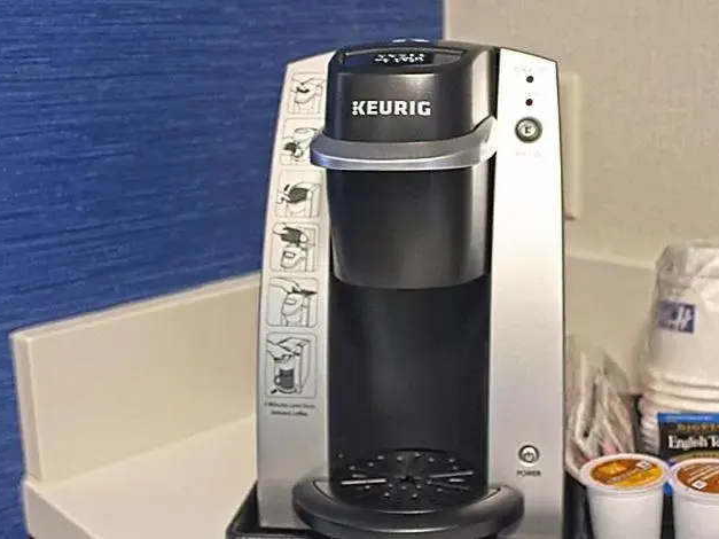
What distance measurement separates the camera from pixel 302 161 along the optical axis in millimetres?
740

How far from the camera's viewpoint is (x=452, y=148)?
617mm

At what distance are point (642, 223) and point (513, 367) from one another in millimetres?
404

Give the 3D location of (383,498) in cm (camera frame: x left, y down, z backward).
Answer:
(-2, 15, -70)

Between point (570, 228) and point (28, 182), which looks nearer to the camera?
point (28, 182)

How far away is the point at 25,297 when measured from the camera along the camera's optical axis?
2.89 ft

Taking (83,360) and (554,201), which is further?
(83,360)

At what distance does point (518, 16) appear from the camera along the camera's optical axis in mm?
1107

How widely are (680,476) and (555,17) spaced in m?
0.53

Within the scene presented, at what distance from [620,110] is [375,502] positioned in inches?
20.6

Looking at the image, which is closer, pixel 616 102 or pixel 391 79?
pixel 391 79

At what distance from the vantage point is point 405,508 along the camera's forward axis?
68 centimetres

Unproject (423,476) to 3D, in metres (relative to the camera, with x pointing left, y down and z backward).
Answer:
(-0.04, 0.14, -0.72)

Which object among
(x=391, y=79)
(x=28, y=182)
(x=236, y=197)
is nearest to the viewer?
(x=391, y=79)

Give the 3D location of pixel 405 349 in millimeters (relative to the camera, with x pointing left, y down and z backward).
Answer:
(-32, 55, -740)

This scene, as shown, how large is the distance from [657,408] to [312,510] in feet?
1.07

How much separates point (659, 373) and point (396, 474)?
0.28 meters

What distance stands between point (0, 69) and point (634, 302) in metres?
0.60

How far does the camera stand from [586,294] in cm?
107

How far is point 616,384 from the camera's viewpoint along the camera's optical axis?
38.9 inches

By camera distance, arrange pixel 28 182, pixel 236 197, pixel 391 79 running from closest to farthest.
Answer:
pixel 391 79
pixel 28 182
pixel 236 197

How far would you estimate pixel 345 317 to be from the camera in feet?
2.41

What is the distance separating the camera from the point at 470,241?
673mm
